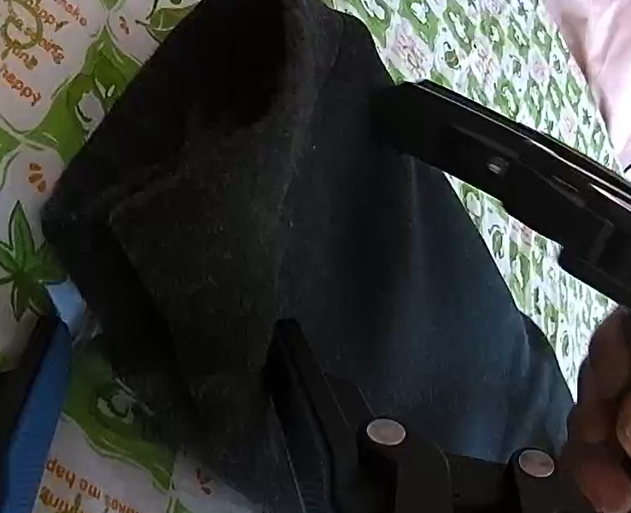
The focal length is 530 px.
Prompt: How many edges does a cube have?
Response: A cube has twelve edges.

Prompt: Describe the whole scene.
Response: A piece of dark fabric lies on printed cloth with green and white patterns. A black gripper reaches in from the lower right, with part of a hand at the right edge. Something blue and black shows at the lower left, and pale pink material is in the upper right corner.

Prompt: Given pixel 289,114 and pixel 267,506, return the one farther from the camera.
Response: Pixel 267,506 is farther.

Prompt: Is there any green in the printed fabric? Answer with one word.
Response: Yes

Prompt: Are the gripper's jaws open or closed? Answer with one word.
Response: Open

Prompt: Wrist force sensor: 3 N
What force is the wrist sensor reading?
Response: 3 N

